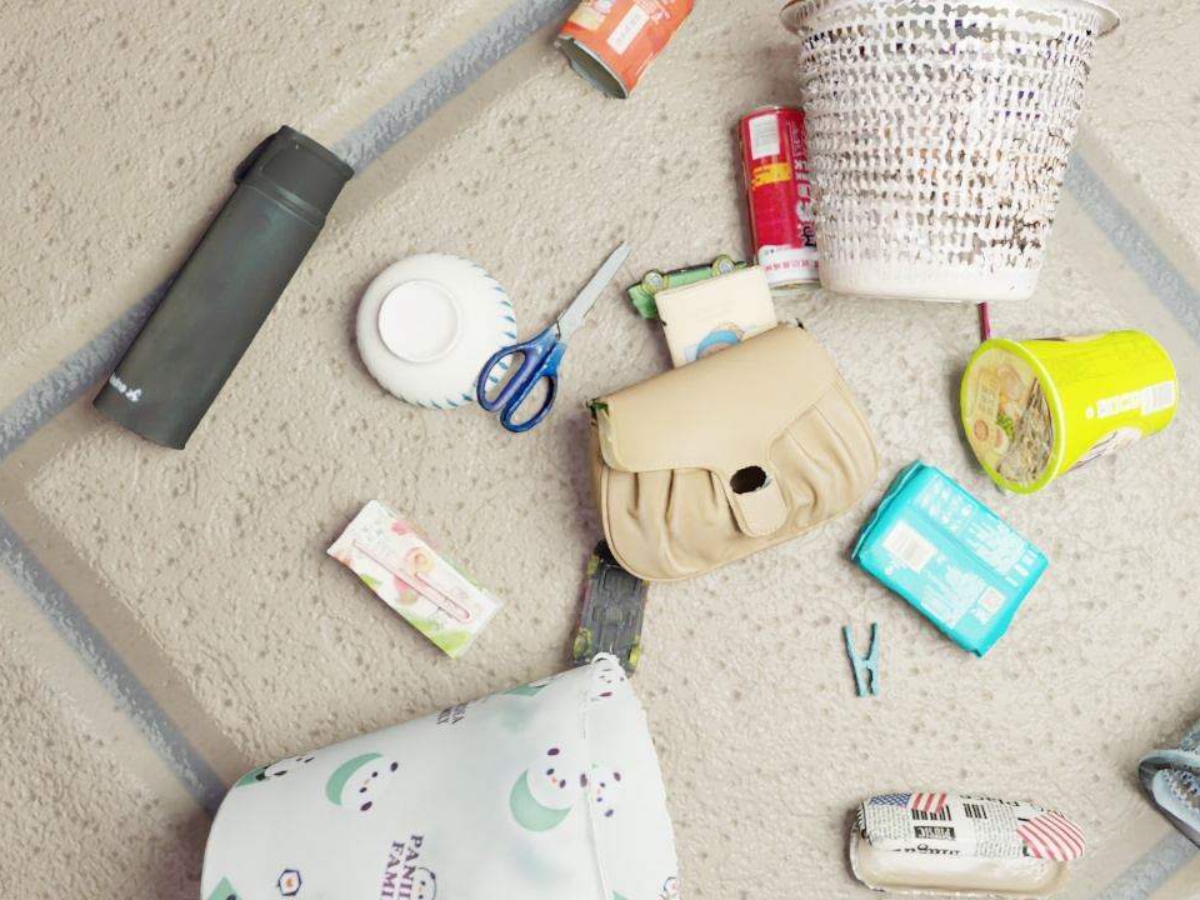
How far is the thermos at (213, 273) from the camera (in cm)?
84.4
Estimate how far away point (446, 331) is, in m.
0.805
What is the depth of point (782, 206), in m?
0.828
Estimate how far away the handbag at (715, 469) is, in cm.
80.6
